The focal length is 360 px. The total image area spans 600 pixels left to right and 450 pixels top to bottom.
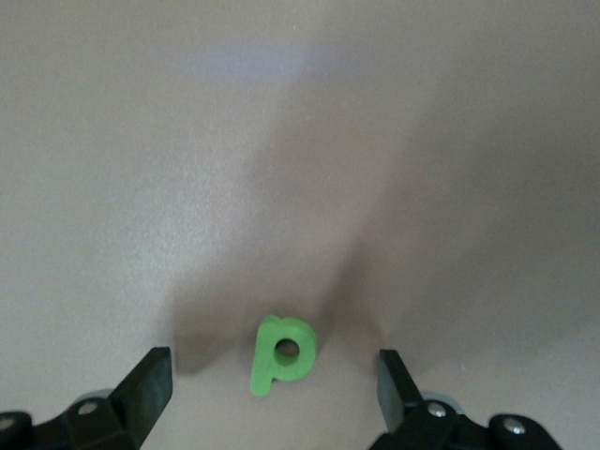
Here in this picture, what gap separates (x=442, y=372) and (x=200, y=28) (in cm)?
16.8

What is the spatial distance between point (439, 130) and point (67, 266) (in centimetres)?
16.2

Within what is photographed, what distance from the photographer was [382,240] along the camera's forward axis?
144mm

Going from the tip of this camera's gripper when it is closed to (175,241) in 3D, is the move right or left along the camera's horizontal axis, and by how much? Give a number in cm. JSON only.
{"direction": "left", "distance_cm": 4.1}

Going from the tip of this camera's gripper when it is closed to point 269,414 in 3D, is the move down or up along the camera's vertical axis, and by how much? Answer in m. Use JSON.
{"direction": "down", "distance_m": 0.023}

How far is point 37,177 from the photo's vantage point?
0.149 m

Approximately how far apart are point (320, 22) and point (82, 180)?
4.46 inches

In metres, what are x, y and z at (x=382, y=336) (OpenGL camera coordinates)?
(0.033, -0.045, -0.150)

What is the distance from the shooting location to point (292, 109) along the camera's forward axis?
0.456ft

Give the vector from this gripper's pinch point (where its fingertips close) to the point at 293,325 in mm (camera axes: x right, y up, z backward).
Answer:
(7, 20, 20)

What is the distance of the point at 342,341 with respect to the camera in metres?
0.152

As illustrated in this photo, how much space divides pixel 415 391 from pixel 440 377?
0.042 metres

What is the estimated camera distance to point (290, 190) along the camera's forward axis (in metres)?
0.144

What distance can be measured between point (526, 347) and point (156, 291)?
15.6 centimetres

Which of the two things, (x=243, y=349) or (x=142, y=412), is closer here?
(x=142, y=412)

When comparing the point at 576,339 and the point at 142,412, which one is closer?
the point at 142,412

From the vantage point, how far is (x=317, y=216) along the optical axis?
0.474 feet

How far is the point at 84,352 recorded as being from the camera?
6.27 inches

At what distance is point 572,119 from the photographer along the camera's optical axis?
0.438 feet

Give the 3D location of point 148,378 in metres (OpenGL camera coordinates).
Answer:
(-0.054, -0.054, -0.127)

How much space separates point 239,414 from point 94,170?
121 millimetres

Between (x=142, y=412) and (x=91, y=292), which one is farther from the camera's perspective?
(x=91, y=292)

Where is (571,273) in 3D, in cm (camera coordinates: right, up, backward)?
(10.6, -1.9, -14.2)

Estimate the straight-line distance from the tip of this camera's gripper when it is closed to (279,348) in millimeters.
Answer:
17

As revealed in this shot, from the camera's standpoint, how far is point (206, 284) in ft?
0.496
